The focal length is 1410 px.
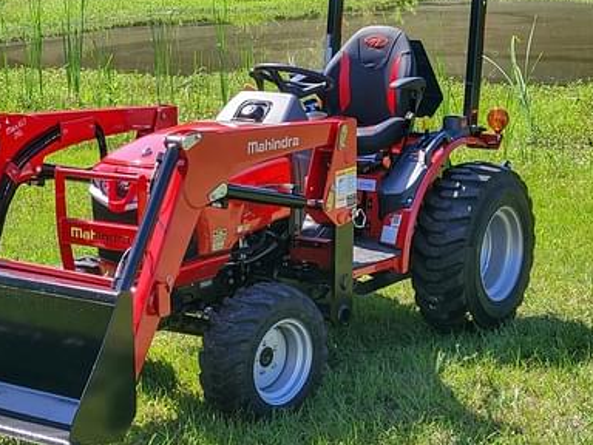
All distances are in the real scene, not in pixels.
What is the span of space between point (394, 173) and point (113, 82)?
333 inches

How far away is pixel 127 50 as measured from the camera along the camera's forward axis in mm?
20168

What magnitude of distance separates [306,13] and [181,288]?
20.1m

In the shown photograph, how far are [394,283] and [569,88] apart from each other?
8.15 meters

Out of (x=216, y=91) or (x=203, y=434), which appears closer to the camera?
(x=203, y=434)

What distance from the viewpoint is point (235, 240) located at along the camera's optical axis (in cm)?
581

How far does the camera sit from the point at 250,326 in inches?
206

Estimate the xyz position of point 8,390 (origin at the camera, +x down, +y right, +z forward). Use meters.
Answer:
(0.61, -1.04, 5.08)

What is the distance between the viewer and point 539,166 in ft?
34.8

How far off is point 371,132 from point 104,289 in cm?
188

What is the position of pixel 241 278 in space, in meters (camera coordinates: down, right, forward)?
(0.24, -0.23, 5.97)

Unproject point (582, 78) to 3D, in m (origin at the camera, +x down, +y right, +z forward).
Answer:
(-1.68, 3.33, 16.54)

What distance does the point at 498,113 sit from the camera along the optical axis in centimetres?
682

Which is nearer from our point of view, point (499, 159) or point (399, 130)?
point (399, 130)

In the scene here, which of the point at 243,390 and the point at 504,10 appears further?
the point at 504,10

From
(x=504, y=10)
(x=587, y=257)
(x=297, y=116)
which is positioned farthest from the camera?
(x=504, y=10)

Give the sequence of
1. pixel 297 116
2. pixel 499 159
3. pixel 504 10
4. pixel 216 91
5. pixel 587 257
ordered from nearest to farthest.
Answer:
pixel 297 116, pixel 587 257, pixel 499 159, pixel 216 91, pixel 504 10

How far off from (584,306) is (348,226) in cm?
169

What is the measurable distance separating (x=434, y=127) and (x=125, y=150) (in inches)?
211

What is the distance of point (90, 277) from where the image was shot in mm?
5426

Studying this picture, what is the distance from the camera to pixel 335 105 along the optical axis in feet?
22.5

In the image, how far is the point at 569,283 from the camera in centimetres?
759

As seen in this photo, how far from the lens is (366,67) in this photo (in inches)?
269
